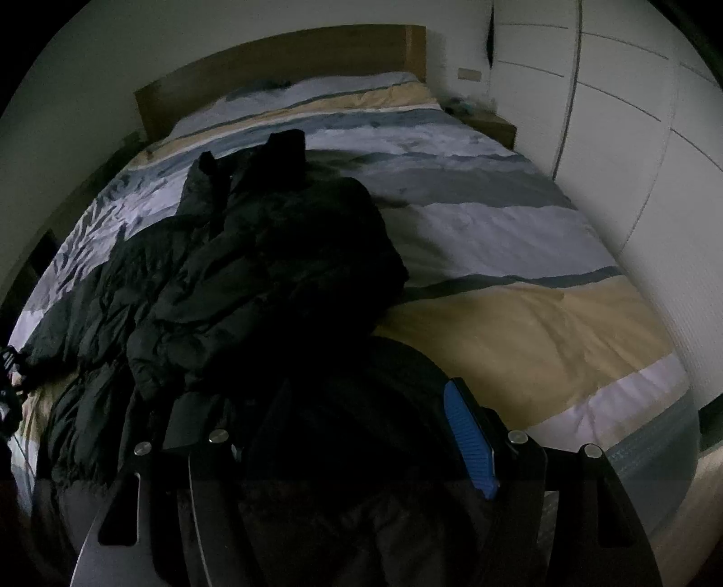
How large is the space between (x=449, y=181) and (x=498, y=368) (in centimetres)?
40.1

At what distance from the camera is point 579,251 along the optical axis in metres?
0.382

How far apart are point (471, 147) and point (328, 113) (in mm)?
708

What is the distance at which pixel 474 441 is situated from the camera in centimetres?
7.9

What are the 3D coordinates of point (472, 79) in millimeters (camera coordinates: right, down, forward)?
(709, -1538, 1309)

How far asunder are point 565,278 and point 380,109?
1107mm

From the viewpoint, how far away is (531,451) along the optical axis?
2.51 inches

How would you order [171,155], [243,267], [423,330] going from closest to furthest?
1. [243,267]
2. [423,330]
3. [171,155]

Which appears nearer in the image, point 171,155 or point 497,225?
point 497,225

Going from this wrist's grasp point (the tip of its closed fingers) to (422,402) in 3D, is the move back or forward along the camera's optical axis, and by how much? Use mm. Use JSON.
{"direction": "forward", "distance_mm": 76}

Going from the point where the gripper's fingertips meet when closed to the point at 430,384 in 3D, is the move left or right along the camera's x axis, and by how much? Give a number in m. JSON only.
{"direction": "right", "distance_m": 0.049}

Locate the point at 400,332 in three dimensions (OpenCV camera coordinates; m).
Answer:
(0.035, 0.026, 0.294)

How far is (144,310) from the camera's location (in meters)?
0.269

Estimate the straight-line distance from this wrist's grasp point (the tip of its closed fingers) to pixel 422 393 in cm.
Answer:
9.6

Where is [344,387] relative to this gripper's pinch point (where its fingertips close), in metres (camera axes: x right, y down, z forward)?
(-0.020, 0.027, 0.085)

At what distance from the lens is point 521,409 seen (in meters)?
0.230

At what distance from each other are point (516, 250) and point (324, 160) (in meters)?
0.479

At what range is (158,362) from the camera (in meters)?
0.201

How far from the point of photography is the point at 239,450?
0.069 metres

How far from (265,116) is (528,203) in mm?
1229

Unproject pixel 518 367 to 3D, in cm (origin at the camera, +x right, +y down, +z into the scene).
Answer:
(15.7, 6.3, 25.8)

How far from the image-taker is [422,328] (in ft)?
0.970

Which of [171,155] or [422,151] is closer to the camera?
[422,151]

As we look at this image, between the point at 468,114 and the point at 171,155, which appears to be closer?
the point at 171,155

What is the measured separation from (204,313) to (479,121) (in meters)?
1.695

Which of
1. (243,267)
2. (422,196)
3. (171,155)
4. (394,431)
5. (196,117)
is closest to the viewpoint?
(394,431)

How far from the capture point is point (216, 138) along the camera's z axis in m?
0.952
